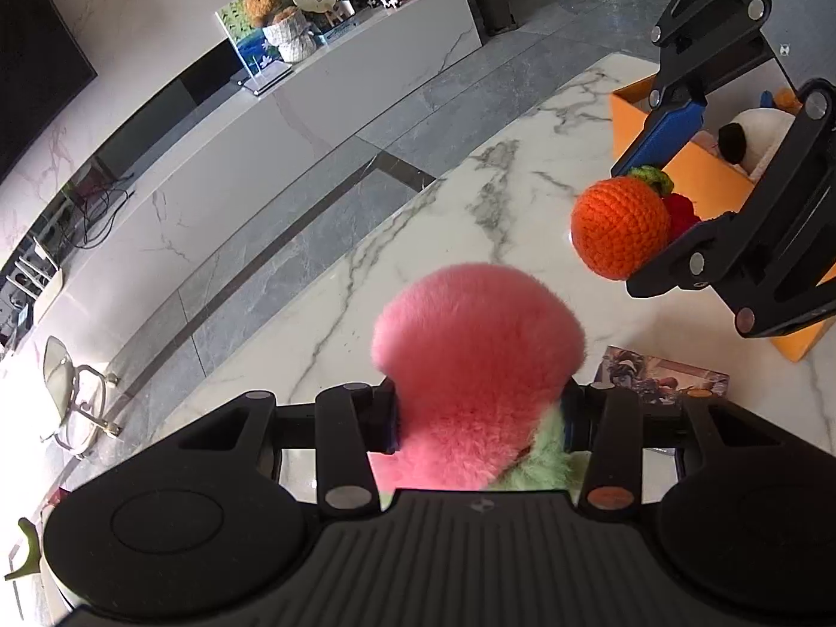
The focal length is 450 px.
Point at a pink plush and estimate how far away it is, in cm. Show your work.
Pixel: (479, 358)
Edge pixels: (388, 378), (571, 378)
Apparent span = 571 - 388 = 183 px
Actual span ~ 4.6 cm
Depth = focal length * actual span / apparent span = 450 * 4.6 / 183 = 11.3 cm
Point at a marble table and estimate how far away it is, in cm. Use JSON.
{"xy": [491, 233], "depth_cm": 40.5}
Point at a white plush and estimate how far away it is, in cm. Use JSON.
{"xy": [757, 139], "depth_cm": 30.2}
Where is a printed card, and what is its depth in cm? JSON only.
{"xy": [665, 382], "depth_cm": 25.3}
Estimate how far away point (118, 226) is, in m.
1.000
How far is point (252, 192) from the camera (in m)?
1.279
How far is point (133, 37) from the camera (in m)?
0.949
